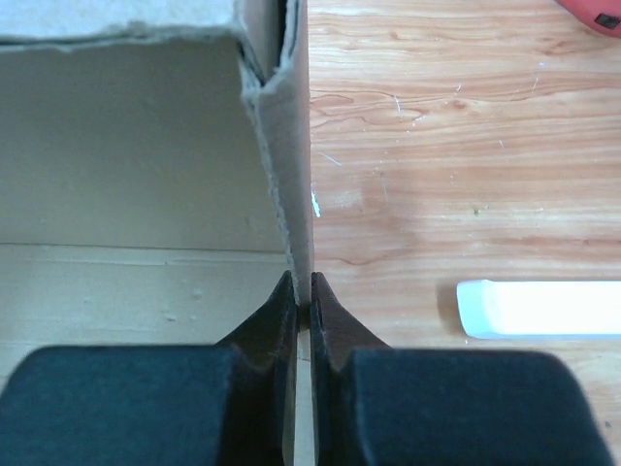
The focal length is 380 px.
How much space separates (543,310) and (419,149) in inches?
5.09

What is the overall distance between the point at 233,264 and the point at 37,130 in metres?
0.114

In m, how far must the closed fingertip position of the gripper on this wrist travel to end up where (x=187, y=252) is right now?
0.092

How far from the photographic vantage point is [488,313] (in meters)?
0.197

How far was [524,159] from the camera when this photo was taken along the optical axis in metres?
0.264

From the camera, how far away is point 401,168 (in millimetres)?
262

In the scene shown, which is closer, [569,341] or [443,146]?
[569,341]

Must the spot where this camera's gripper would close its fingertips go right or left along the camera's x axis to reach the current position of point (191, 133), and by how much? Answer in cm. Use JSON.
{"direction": "left", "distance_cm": 3.2}

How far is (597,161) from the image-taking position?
0.263 metres

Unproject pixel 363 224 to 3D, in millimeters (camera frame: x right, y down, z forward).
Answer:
(36, -4, 246)

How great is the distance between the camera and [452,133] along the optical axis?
0.896 ft

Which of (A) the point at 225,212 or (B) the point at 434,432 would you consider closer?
(B) the point at 434,432

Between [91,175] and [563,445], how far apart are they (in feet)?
0.542

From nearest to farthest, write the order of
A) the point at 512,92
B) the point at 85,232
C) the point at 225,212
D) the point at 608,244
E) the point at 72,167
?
the point at 72,167
the point at 225,212
the point at 85,232
the point at 608,244
the point at 512,92

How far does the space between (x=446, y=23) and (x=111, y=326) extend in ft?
1.111

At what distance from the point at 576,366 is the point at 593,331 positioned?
26 millimetres

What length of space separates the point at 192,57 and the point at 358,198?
0.557 ft

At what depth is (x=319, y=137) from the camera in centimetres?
27.2

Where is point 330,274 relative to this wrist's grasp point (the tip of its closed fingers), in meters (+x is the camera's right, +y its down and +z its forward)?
(0.020, 0.007, 0.084)

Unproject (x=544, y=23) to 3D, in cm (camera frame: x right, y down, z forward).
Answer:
(20.0, -17.4, 31.5)

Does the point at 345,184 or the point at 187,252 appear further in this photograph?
the point at 345,184

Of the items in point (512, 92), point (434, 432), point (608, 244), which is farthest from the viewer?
point (512, 92)

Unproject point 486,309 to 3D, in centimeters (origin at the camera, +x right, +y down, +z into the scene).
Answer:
(9.4, 4.1, 19.8)

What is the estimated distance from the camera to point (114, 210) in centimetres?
17.6

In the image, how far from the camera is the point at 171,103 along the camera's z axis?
0.369ft

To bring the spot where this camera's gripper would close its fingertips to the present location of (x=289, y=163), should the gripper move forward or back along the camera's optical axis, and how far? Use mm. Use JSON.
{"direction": "back", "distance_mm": 81}

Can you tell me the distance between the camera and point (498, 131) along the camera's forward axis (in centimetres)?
27.3
